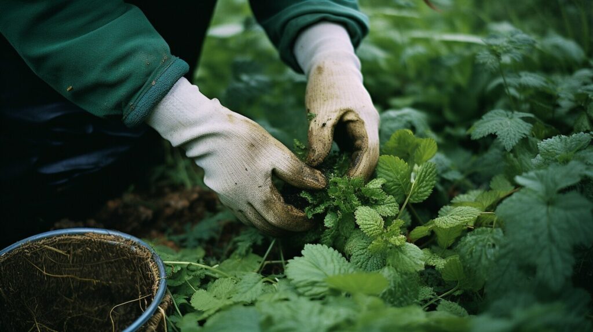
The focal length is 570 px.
Next: the ribbed cuff at (154, 91) or the spot at pixel (158, 4), which is closer to the camera?
a. the ribbed cuff at (154, 91)
b. the spot at pixel (158, 4)
a
Ranking the clump of nettles at (376, 206) and the spot at pixel (540, 197) by distance from the camera, which comes out farther?
a. the clump of nettles at (376, 206)
b. the spot at pixel (540, 197)
a
I'd like to know the distance between the ribbed cuff at (154, 91) and the clump of nettles at (376, 206).
a. 5 cm
b. 55 cm
c. 25 cm
d. 12 cm
c
What depth would a depth sensor at the camera report for the dirty white glove at (235, 157)?
a. 59 cm
b. 15 cm
c. 30 cm
a
What's the camera's distance to the spot at pixel (403, 185)?
a. 36 cm
b. 60 cm
c. 102 cm
b
